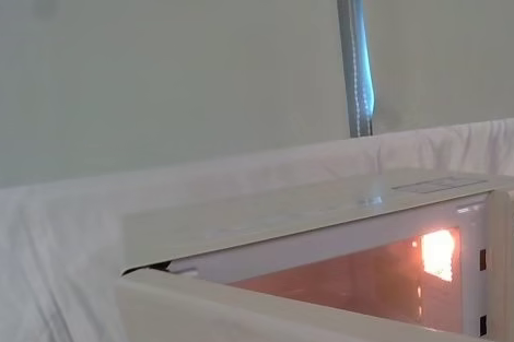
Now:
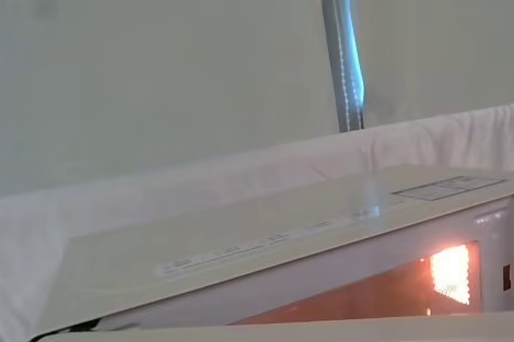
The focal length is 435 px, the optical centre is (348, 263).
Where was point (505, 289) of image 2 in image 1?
[481, 269]
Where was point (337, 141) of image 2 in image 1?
[346, 145]
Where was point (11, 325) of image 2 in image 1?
[64, 289]
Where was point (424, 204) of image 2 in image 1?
[417, 196]
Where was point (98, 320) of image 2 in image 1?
[170, 262]
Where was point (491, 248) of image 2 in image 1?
[470, 234]
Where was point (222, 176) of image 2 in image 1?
[247, 171]
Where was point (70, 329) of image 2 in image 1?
[150, 267]
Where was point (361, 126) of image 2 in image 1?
[370, 133]
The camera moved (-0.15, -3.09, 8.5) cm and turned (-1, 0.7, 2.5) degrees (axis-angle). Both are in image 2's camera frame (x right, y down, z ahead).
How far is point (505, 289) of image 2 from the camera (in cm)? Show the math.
In image 1: (481, 269)
Lens distortion: small
Corrected for the turn = (481, 269) rotated by (1, -0.7, -2.5) degrees = (475, 256)
Disparity in y = 256 - 289 = -33 px
Pixels from centre = 256 - 263 = -7 px
Depth = (focal length * move down - pixels from centre * move ahead) / disparity = (435 * (-3.09) - (-7) * 8.5) / (-33) = (-1344.15 - (-59.5)) / (-33) = -1284.65 / (-33) = 38.9 cm
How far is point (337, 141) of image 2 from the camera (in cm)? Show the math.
In image 1: (346, 145)
Lens distortion: small
Corrected for the turn = (346, 145) rotated by (1, -0.7, -2.5) degrees = (335, 137)
Disparity in y = 137 - 141 = -4 px, too small to triangulate
Estimated depth ≈ 65.2 cm
